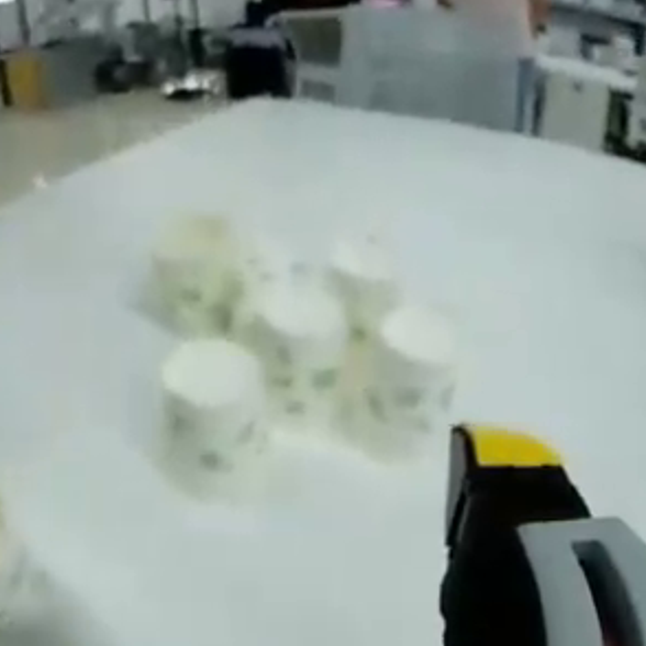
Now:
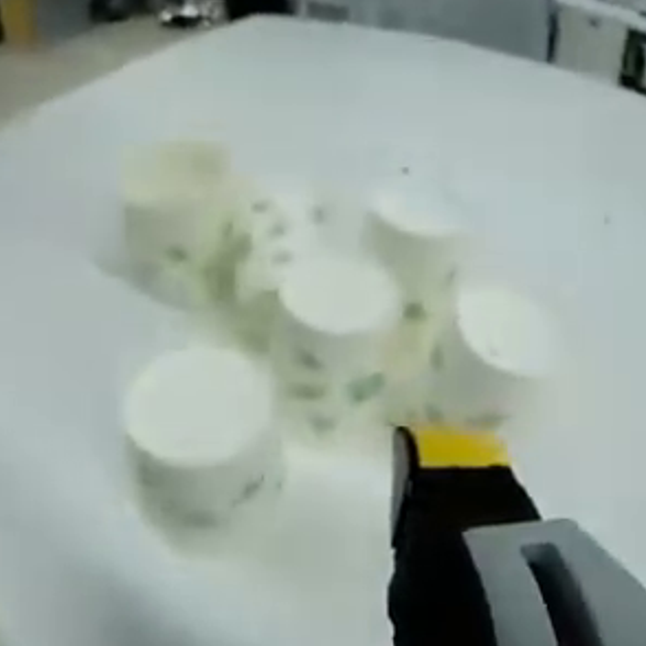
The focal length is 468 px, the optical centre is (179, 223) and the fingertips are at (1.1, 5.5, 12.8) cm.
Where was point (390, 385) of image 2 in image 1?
[344, 395]
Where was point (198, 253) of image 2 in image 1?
[207, 296]
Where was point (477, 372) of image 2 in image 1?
[406, 376]
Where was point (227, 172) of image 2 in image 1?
[232, 234]
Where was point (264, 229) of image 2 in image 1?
[256, 278]
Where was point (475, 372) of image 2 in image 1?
[404, 376]
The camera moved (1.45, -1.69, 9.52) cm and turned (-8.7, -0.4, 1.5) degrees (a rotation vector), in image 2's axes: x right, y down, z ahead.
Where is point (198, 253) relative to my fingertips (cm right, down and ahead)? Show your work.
In image 1: (207, 296)
Lens distortion: small
Without the rotation = (207, 296) rotated by (8.7, 0.4, -1.5) degrees = (211, 224)
Parallax in y = 224 - 253 = -29 px
Pixels from centre = 224 - 223 = 1 px
Depth = (focal length × move down - pixels from centre × move ahead) / parallax = (468 × (-1.69) - 1 × 9.52) / (-29) = (-790.92 - 9.52) / (-29) = -800.44 / (-29) = 27.6 cm
Right of the camera = (x - centre x) × depth / focal length = (198 - 179) × 27.6 / 468 = 1.1 cm
Down from the camera = (y - centre y) × depth / focal length = (253 - 223) × 27.6 / 468 = 1.8 cm
Offset = (right, down, depth) - fingertips = (1.1, 1.8, 27.6) - (1.1, 5.5, 12.8) = (0.0, -3.7, 14.8) cm
Between the fingers? no
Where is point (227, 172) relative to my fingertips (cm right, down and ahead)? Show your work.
In image 1: (232, 234)
Lens distortion: too large to triangulate
Estimated depth ≈ 26.3 cm
Right of the camera = (x - centre x) × depth / focal length = (227 - 179) × 26.3 / 468 = 2.7 cm
Down from the camera = (y - centre y) × depth / focal length = (172 - 223) × 26.3 / 468 = -2.9 cm
Offset = (right, down, depth) - fingertips = (2.7, -2.9, 26.3) - (1.1, 5.5, 12.8) = (1.6, -8.4, 13.5) cm
Between the fingers? no
